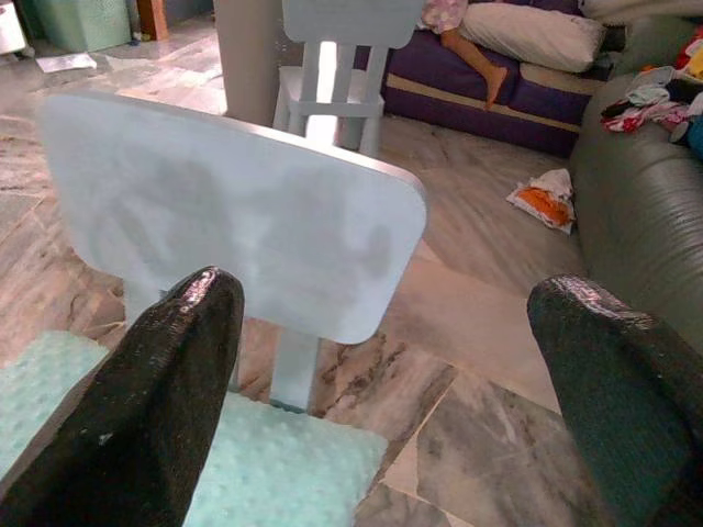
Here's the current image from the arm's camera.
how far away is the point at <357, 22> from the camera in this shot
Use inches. approx. 42.3 in
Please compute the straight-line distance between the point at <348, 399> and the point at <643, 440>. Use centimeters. approx. 88.0 cm
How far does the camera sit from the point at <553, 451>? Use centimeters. approx. 88.5 cm
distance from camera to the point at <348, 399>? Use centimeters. approx. 90.9 cm
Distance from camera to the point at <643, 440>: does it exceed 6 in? no
